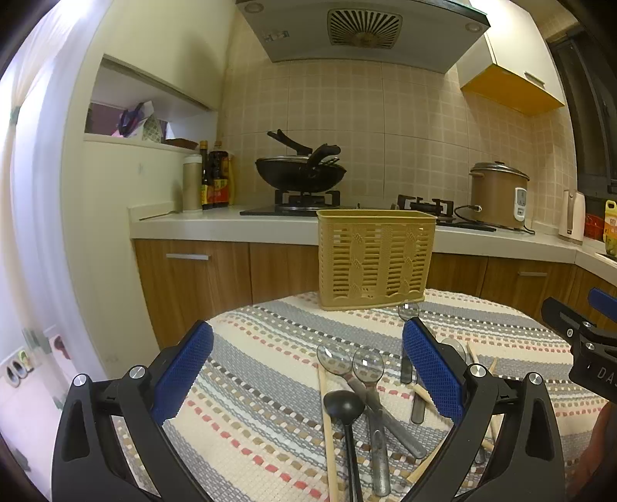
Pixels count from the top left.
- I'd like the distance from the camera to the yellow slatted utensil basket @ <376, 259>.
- Roughly 34.1 cm.
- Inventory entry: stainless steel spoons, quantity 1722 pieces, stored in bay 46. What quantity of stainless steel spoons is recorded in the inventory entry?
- The recorded quantity is 1722 pieces.
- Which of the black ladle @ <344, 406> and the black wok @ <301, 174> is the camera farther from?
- The black wok.
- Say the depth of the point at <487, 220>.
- Roughly 71.2 cm.
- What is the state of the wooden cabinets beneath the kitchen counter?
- Shut
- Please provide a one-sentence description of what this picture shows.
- Robotic grippers with blue pads are positioned over a patterned cloth holding spoons, chopsticks and a yellow basket, with a kitchen counter, a stove and a wok in the background.
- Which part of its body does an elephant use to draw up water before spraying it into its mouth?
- An elephant uses its trunk to draw up water.
